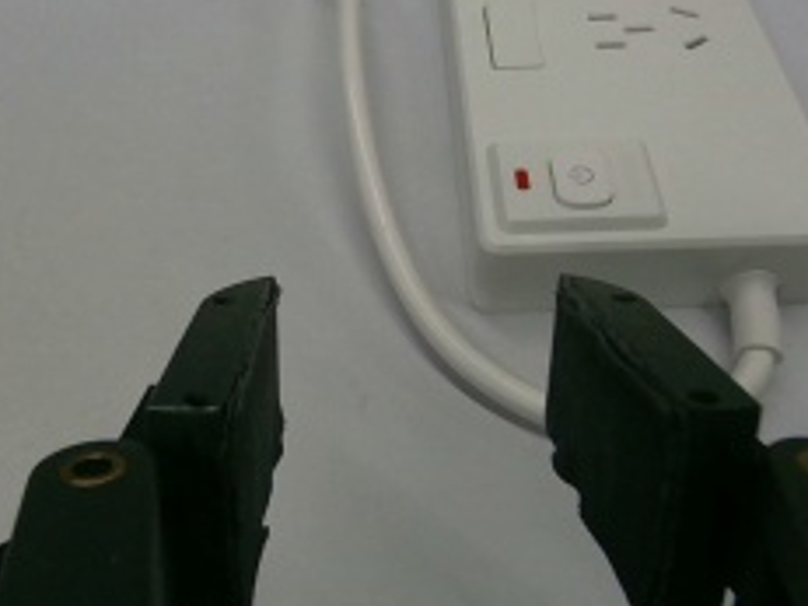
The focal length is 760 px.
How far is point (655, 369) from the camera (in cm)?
7.8
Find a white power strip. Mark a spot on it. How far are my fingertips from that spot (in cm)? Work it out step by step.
Where the fingertips would meet: at (412, 331), depth ~ 11.2 cm
White power strip: at (655, 183), depth ~ 18.0 cm
Forward = object depth - fingertip depth = 18.0 - 11.2 = 6.8 cm
Right of the fingertips ~ 6.3 cm
Down from the fingertips ~ -3.1 cm
Straight-line distance = sqrt(forward**2 + right**2 + down**2) = sqrt(6.8**2 + 6.3**2 + (-3.1)**2) = 9.8 cm
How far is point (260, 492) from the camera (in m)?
0.084
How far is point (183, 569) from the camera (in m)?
0.075
